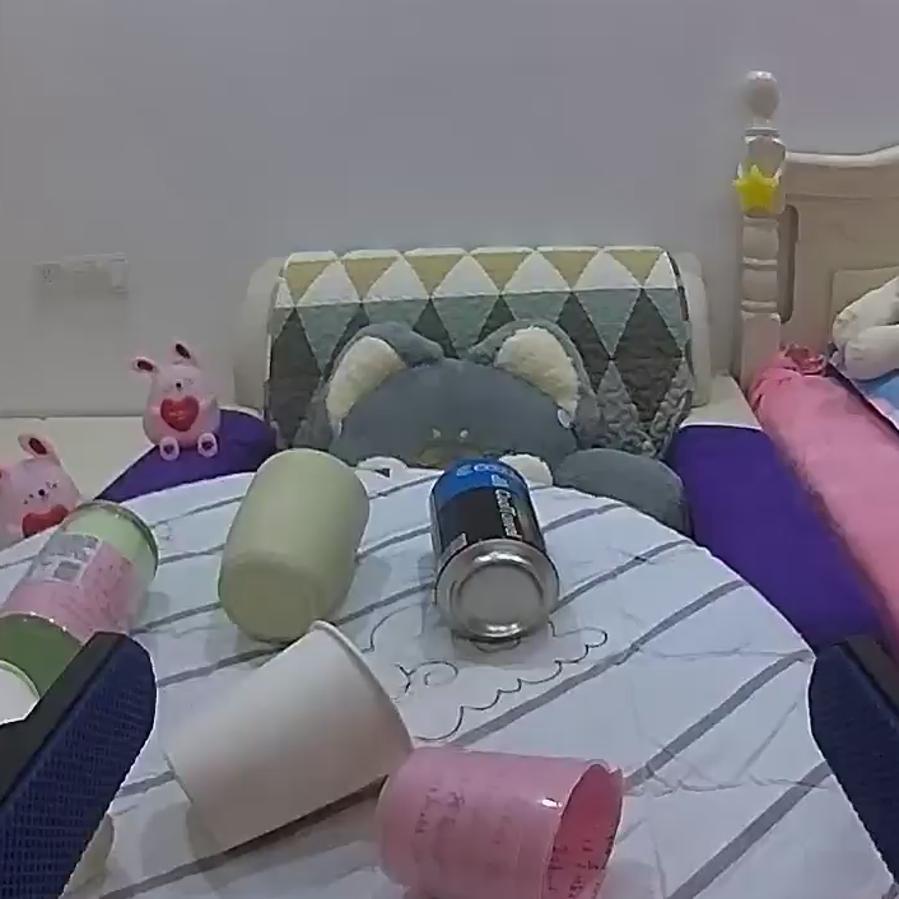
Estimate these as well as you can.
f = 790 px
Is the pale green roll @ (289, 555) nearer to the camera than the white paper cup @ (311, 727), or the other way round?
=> The closer one is the white paper cup.
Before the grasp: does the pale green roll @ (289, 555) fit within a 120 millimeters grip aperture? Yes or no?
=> yes
